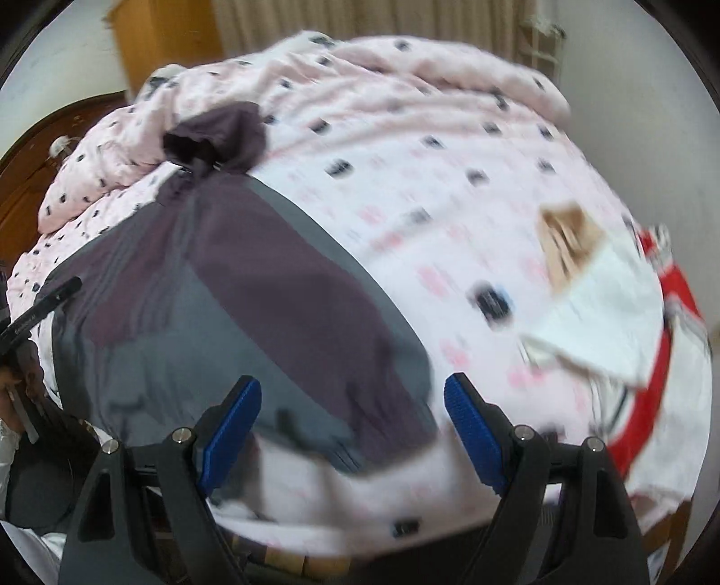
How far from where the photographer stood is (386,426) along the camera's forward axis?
14.3 centimetres

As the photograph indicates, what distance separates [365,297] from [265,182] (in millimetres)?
265

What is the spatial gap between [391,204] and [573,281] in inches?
7.65

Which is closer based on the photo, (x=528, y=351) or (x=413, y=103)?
(x=528, y=351)

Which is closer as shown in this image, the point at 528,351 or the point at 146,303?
the point at 528,351

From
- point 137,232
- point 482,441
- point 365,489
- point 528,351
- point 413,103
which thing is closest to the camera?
point 482,441

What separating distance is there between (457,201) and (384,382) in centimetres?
21.2

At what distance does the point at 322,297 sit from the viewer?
0.179 m

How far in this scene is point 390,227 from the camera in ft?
0.824

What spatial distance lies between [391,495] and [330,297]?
127mm

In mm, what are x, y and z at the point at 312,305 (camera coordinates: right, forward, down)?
(-26, 177, 2)

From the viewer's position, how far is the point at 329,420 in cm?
14.6

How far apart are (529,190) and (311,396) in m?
0.324

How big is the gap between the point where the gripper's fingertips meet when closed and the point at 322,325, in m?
0.051

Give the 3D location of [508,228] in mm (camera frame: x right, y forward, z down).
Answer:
(150, 230, -72)

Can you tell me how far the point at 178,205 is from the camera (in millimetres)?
329

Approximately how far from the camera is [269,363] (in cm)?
16.5

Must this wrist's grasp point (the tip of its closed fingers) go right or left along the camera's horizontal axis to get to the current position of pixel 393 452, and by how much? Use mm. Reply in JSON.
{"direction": "right", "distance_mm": 22}

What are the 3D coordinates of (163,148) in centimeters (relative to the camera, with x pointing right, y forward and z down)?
(-36.1, 37.5, -29.5)

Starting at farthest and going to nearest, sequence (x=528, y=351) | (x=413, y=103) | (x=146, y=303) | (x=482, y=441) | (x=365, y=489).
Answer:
1. (x=413, y=103)
2. (x=146, y=303)
3. (x=528, y=351)
4. (x=365, y=489)
5. (x=482, y=441)

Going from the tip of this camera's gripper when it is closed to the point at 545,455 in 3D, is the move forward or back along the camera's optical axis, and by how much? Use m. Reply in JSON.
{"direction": "back", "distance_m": 0.074}

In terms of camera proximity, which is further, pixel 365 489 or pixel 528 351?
pixel 528 351

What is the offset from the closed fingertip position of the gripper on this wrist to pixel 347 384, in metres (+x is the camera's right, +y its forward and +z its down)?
(-0.004, 0.024, 0.010)

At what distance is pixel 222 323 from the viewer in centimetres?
18.5

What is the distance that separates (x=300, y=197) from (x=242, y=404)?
275 mm

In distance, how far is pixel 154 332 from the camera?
19.7 centimetres

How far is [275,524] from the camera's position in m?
0.120
